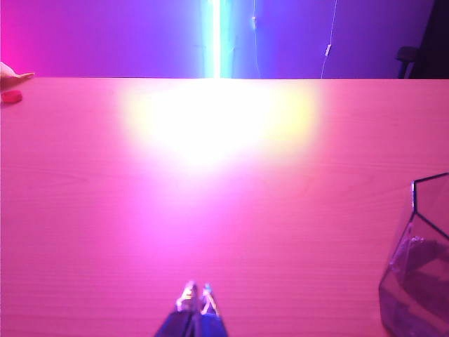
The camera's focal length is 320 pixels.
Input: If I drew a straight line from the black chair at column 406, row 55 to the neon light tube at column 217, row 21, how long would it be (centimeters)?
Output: 91.0 centimetres.
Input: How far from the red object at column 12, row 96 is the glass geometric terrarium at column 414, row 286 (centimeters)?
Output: 66.5 centimetres.
